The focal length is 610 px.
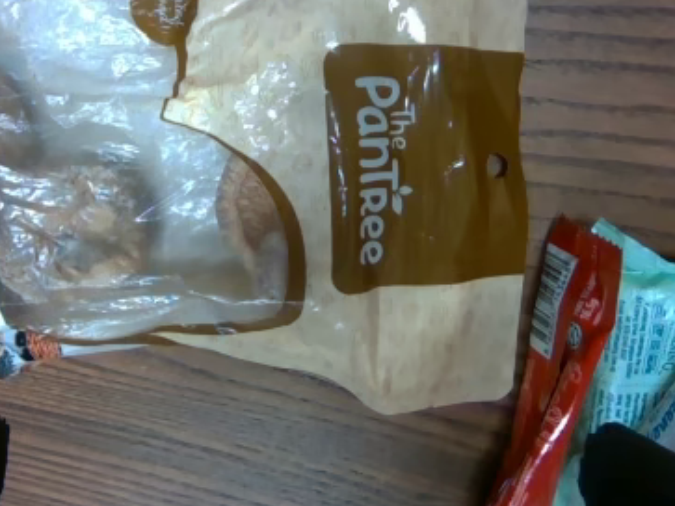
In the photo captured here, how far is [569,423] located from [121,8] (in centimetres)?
18.0

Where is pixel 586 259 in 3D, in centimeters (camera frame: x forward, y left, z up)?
(17.7, -7.1, -0.2)

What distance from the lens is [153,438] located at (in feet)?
0.716

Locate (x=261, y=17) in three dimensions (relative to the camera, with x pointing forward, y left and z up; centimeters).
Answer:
(16.7, 2.2, 6.7)

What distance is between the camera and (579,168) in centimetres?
19.2

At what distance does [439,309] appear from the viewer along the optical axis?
18.9 centimetres

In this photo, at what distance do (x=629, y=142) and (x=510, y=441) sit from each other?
106 millimetres

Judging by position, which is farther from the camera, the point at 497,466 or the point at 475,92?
the point at 497,466

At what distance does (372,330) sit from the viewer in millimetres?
183

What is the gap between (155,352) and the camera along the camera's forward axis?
0.692ft

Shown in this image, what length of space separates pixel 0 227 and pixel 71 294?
0.093 feet

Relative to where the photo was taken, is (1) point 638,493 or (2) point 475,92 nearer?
(1) point 638,493

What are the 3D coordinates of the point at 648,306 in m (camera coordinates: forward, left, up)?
(0.169, -0.084, -0.014)

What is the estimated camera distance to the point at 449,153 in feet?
0.577

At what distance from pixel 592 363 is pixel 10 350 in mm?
178

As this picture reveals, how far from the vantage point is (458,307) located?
0.634 feet

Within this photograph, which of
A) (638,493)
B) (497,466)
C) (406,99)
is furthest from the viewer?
(497,466)

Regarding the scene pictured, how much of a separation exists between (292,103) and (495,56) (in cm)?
6.3

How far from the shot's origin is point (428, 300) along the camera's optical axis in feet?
0.608

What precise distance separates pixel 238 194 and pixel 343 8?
0.060 m

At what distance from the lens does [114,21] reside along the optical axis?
0.567 feet

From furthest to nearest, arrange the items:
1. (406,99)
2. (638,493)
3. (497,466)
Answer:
(497,466) → (406,99) → (638,493)

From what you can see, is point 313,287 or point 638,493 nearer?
point 638,493
